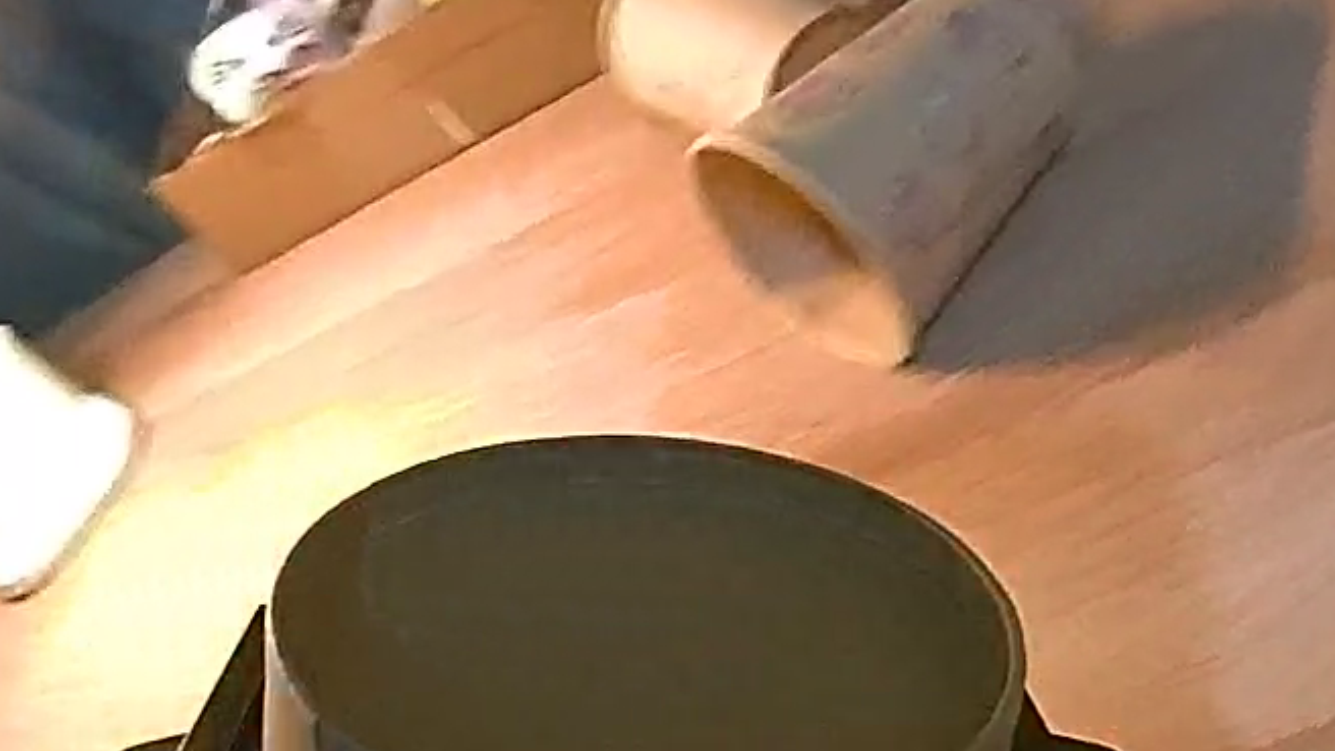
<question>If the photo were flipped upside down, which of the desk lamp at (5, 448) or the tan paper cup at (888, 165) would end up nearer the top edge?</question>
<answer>the desk lamp</answer>
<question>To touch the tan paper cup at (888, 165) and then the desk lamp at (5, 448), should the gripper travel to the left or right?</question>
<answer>left</answer>
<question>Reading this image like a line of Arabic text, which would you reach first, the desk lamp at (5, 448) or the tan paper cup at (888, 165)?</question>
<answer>the tan paper cup</answer>
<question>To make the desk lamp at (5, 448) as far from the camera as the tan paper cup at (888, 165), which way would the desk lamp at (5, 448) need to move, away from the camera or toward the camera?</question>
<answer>toward the camera</answer>
